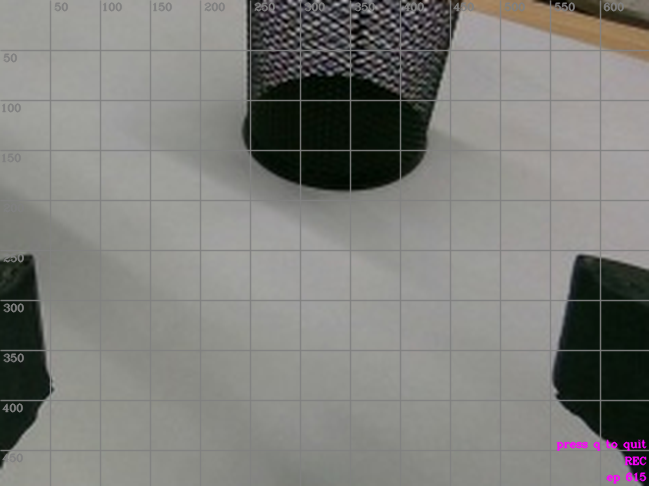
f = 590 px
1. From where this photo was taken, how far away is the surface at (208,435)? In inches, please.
6.5 in.
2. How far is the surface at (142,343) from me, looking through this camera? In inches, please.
7.2 in.
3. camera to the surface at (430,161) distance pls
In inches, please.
10.5 in.
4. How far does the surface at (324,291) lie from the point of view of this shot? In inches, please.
8.2 in.
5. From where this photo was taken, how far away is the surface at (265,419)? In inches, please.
6.7 in.
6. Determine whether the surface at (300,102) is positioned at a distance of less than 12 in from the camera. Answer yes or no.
Yes.
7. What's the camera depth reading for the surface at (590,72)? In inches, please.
13.1 in.
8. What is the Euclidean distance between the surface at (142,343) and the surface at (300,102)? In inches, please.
4.2 in.
